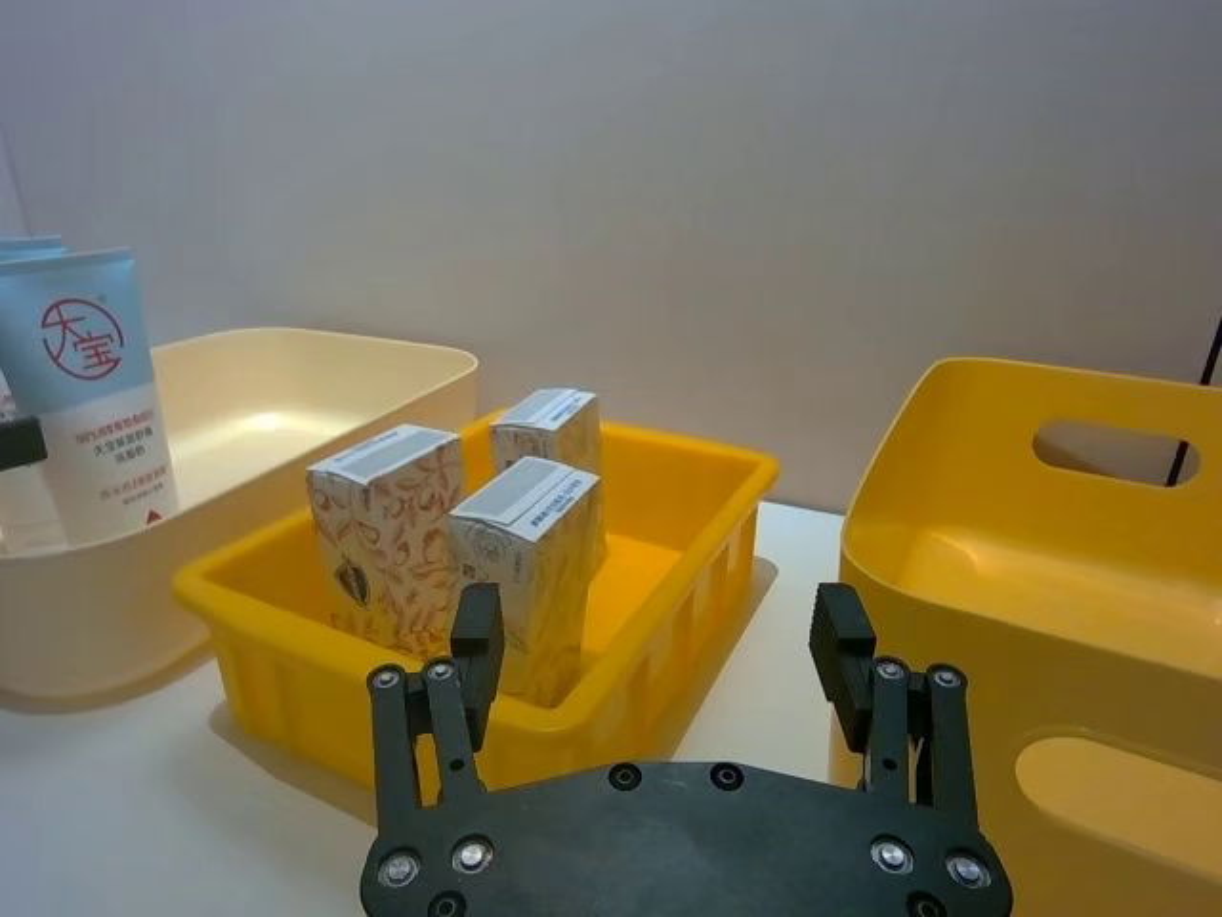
true width of the red circular logo at pixel [83, 335] - 4.9 cm
